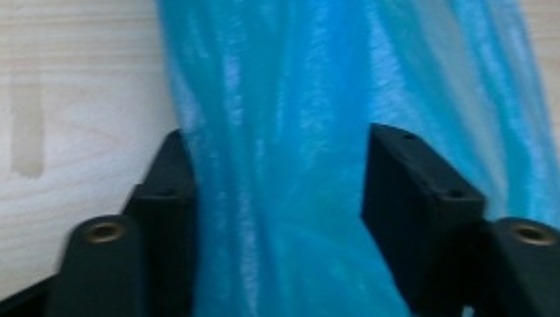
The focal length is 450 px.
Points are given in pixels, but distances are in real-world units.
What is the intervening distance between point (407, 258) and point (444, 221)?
0.012 meters

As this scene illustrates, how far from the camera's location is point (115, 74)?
0.503 feet

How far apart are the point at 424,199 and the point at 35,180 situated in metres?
0.112

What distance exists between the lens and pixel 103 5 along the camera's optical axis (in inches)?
6.54

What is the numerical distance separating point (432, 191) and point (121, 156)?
10.0 centimetres

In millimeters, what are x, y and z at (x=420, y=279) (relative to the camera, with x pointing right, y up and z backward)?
(24, -21, -80)

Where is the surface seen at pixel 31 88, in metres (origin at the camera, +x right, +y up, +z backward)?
(-0.084, 0.023, -0.143)

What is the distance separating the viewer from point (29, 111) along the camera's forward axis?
13.9 cm

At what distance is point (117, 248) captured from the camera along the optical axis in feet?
0.209

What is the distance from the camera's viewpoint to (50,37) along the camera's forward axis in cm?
15.4

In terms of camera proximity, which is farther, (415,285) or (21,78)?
(21,78)

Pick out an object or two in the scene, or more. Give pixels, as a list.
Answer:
- bag (330, 27)

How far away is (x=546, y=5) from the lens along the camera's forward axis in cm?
22.8

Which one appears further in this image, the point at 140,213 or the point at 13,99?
the point at 13,99

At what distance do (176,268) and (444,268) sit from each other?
0.150 ft

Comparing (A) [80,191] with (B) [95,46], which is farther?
(B) [95,46]

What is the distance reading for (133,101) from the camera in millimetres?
150

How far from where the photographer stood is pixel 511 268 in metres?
0.063
